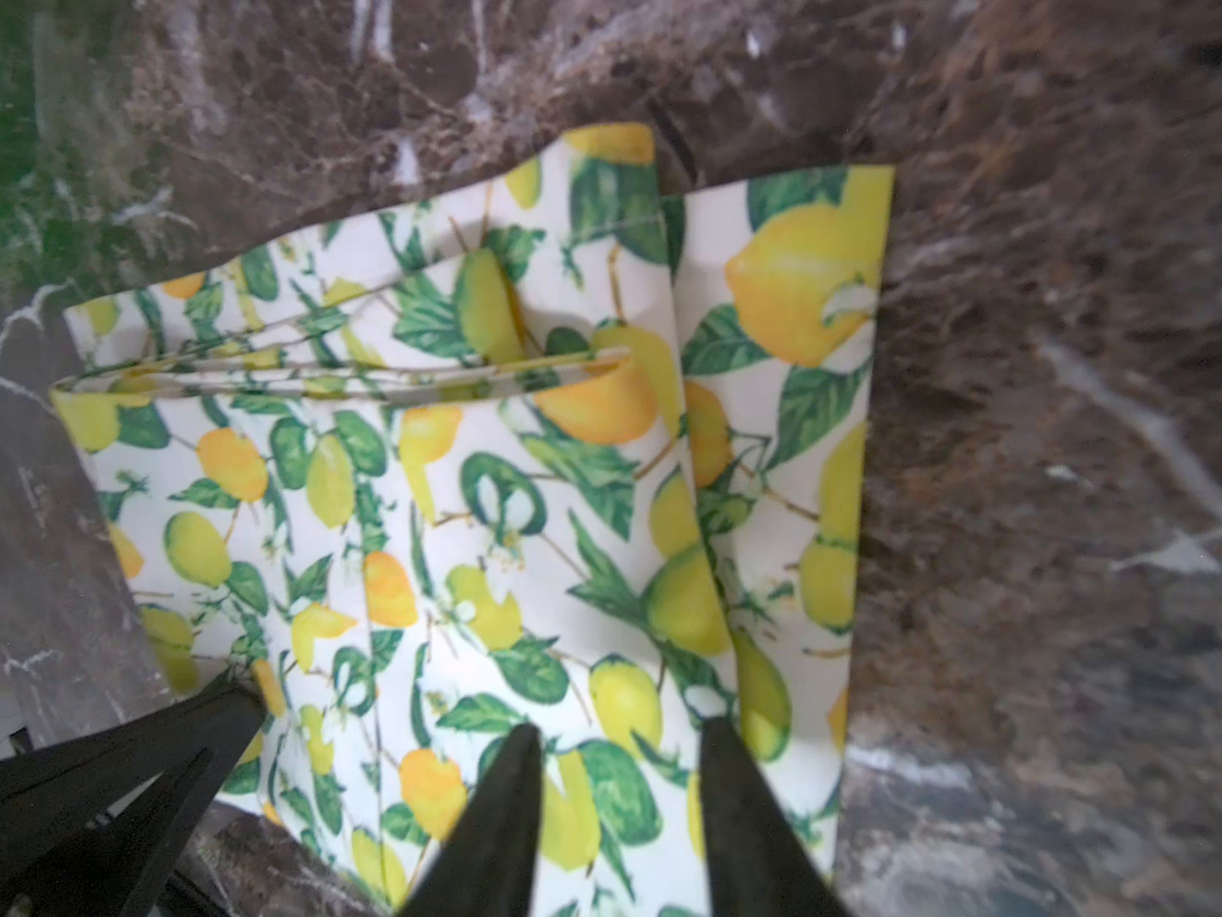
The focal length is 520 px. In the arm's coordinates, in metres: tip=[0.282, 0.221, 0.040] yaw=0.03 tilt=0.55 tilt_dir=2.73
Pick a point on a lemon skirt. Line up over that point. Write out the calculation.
Lemon skirt: pixel (471, 447)
Spot straight below the gripper: (648, 702)
Error right in the image ≈ -0.031 m
Error up in the image ≈ 0.050 m
Image right, in the arm's axes = (cos(yaw), sin(yaw)) = (cos(0.03), sin(0.03)) = (1.000, 0.030)
Image up, in the arm's axes = (-sin(yaw), cos(yaw)) = (-0.030, 1.000)
Move = error right × image right + error up × image up = -0.031 × (1.000, 0.030) + 0.050 × (-0.030, 1.000) = (-0.033, 0.049) m
New position = tip + move = (0.282, 0.221) + (-0.033, 0.049) = (0.249, 0.270) m
Length of the move = √((-0.033)² + 0.049²) = 0.059 m
Lined up already (within 0.02 m)? 0.059 ≥ 0.02, so no
